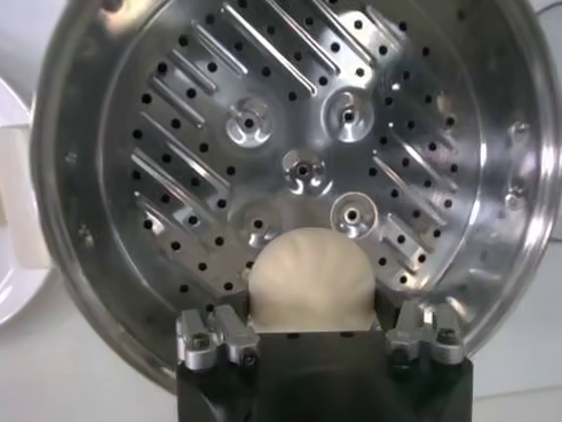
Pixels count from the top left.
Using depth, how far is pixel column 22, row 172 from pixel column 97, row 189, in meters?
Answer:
approx. 0.046 m
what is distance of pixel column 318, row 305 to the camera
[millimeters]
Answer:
approx. 219 mm
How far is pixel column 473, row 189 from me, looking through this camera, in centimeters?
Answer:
approx. 28.8 cm
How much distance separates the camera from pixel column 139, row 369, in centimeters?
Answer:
approx. 21.5 cm
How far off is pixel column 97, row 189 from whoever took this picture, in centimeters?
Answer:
approx. 25.7 cm
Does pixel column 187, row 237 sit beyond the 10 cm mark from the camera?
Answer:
yes
